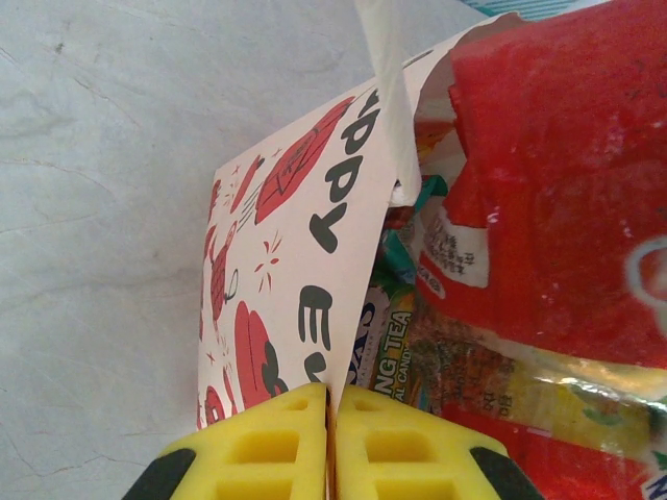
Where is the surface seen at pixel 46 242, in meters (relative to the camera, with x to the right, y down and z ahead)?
(-0.187, -0.006, 0.270)

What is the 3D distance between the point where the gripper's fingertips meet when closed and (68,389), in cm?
25.4

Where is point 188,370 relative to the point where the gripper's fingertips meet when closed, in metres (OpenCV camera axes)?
(-0.106, 0.054, 0.214)

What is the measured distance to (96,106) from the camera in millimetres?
288

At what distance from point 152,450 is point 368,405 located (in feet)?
0.904

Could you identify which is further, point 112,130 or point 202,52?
point 202,52

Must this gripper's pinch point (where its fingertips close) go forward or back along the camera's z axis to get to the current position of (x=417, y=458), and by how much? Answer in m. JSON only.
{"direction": "back", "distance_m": 0.022}

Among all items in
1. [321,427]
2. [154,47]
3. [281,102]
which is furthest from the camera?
[281,102]

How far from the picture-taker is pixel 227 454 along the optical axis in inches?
2.49

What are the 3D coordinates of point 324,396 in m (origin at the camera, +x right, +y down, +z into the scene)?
(-0.001, 0.029, 0.081)

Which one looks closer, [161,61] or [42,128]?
[42,128]

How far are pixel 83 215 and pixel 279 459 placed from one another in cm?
27.1

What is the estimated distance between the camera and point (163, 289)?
0.302 meters

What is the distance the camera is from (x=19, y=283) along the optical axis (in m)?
0.261

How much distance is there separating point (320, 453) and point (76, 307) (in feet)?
0.893

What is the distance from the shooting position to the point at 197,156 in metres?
0.320

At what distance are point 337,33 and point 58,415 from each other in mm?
387

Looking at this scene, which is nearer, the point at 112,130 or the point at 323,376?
the point at 323,376

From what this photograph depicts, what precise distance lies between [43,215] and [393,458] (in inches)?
11.35

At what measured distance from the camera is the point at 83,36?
287mm

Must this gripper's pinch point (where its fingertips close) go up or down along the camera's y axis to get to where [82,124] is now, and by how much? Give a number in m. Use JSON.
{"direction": "up", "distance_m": 0.124}

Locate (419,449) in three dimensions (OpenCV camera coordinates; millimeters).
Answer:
(16, 34, 69)

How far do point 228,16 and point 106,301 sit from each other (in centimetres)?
24.9

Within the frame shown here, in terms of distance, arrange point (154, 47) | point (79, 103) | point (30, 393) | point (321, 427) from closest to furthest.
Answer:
point (321, 427)
point (30, 393)
point (79, 103)
point (154, 47)

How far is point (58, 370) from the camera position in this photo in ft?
0.880

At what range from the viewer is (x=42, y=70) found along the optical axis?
0.274 m

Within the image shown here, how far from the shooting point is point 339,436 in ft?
0.221
